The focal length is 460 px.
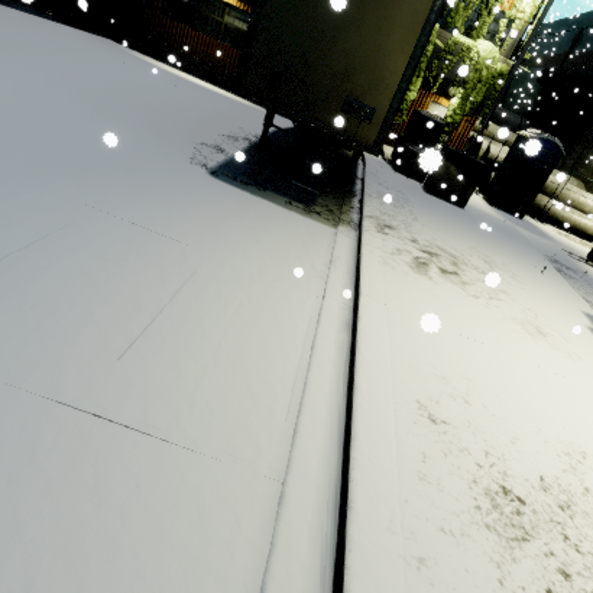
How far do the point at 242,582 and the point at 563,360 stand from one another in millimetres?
5699

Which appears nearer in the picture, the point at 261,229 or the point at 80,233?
the point at 80,233

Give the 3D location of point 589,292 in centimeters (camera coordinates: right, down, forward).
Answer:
(754, -6, 1145)

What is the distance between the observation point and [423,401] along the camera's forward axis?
4174 mm

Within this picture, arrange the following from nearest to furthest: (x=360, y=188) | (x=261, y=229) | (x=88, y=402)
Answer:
(x=88, y=402), (x=261, y=229), (x=360, y=188)

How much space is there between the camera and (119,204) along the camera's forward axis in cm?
613

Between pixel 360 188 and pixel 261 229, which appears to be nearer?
pixel 261 229

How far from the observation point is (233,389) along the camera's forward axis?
3.83 metres

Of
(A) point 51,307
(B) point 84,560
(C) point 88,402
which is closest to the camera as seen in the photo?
(B) point 84,560

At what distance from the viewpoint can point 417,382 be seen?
441 cm

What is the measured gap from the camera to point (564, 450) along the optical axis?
4280 millimetres

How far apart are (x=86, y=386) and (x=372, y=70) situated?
651cm

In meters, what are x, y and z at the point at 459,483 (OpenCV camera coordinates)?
(1.25, 1.44, 3.36)

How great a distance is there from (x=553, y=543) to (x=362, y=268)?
4112 millimetres

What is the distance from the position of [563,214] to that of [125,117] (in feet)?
58.3

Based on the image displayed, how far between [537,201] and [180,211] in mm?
17700

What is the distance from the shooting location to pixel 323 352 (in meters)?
4.65

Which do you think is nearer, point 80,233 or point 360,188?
point 80,233

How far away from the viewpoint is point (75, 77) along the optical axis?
36.0ft

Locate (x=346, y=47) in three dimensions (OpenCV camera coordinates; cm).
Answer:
(81, -382, 748)

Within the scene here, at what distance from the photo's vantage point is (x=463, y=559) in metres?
2.77

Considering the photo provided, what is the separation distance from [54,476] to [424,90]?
73.6ft

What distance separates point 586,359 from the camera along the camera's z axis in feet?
22.1
